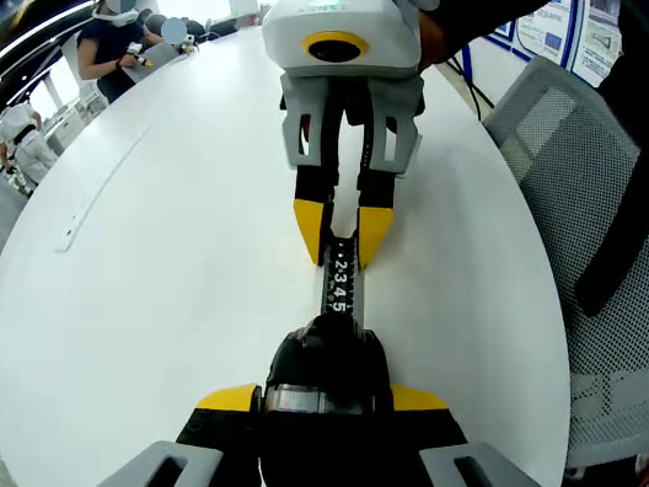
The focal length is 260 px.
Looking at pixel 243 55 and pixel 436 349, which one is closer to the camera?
pixel 436 349

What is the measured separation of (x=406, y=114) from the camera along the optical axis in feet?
0.448

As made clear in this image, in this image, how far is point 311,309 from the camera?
0.179m

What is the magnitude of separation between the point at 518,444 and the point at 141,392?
0.970 feet

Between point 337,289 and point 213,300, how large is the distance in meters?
0.098

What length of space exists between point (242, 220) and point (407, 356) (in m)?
0.178

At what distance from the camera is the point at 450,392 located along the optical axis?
13.8 centimetres

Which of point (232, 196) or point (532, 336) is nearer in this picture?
point (532, 336)

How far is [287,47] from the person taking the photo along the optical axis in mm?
97

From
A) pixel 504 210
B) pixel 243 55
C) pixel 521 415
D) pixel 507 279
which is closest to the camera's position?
pixel 521 415

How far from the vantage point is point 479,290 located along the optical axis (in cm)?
17.6

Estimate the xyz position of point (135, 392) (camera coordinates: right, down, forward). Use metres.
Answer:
(-0.156, 0.116, 0.144)

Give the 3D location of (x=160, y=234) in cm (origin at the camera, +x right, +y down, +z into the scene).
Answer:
(-17.0, -1.3, 23.2)

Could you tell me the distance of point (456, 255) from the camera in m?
0.195

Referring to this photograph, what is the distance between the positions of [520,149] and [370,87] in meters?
0.274

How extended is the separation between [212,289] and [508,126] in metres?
0.413

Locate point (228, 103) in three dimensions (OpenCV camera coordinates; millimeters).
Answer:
(-171, -252, 394)

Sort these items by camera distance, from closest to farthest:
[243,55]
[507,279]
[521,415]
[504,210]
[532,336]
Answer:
[521,415]
[532,336]
[507,279]
[504,210]
[243,55]

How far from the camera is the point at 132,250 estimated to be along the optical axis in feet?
0.736

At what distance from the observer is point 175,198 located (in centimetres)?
26.0

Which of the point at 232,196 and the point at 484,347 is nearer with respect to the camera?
the point at 484,347

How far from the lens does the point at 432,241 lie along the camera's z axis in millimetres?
204

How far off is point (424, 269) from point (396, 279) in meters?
0.025
